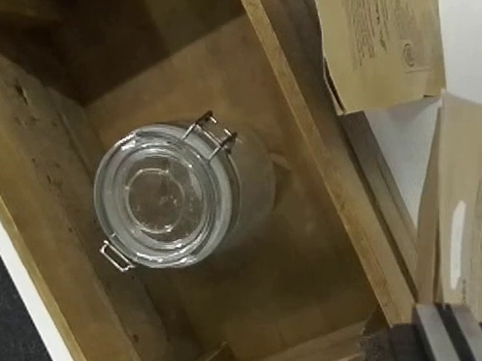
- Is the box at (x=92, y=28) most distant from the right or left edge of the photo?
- right
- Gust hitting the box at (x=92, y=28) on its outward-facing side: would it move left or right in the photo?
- right
